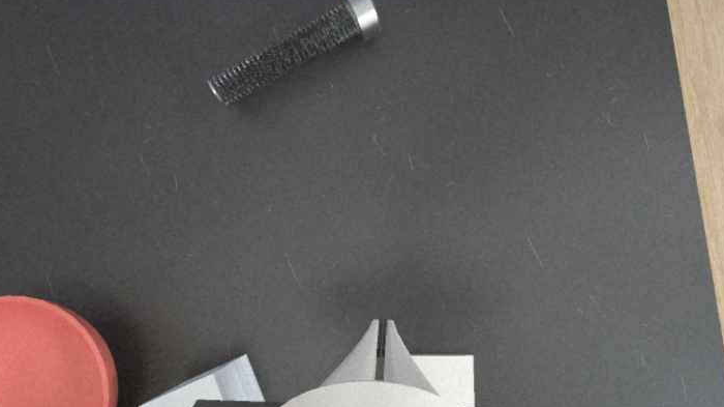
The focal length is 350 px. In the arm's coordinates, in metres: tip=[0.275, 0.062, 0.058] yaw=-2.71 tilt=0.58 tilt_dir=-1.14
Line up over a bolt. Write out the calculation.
Bolt: pixel (301, 46)
Spot straight below the gripper: (386, 303)
Offset right in the image ≈ -0.059 m
Offset up in the image ≈ 0.159 m
Image right, in the arm's axes = (cos(yaw), sin(yaw)) = (cos(-2.71), sin(-2.71)) = (-0.908, -0.418)
Image up, in the arm's axes = (-sin(yaw), cos(yaw)) = (0.418, -0.908)
Move = offset right * image right + offset up * image up = -0.059 * (-0.908, -0.418) + 0.159 * (0.418, -0.908) = (0.120, -0.120) m
Target = tip + move = (0.275, 0.062) + (0.120, -0.120) = (0.395, -0.058) m
Length of the move = sqrt(0.120^2 + (-0.120)^2) = 0.170 m
Already lined up (within 0.02 m)? 0.170 >= 0.02, so no
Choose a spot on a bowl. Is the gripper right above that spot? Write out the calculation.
Bowl: pixel (28, 393)
Spot straight below the gripper: (386, 303)
Offset right in the image ≈ -0.222 m
Offset up in the image ≈ -0.061 m
Image right, in the arm's axes = (cos(yaw), sin(yaw)) = (cos(-2.71), sin(-2.71)) = (-0.908, -0.418)
Image up, in the arm's axes = (-sin(yaw), cos(yaw)) = (0.418, -0.908)
Move = offset right * image right + offset up * image up = -0.222 * (-0.908, -0.418) + (-0.061) * (0.418, -0.908) = (0.176, 0.148) m
Target = tip + move = (0.275, 0.062) + (0.176, 0.148) = (0.451, 0.210) m
Length of the move = sqrt(0.176^2 + 0.148^2) = 0.230 m
Lined up (within 0.02 m)? 0.230 >= 0.02, so no
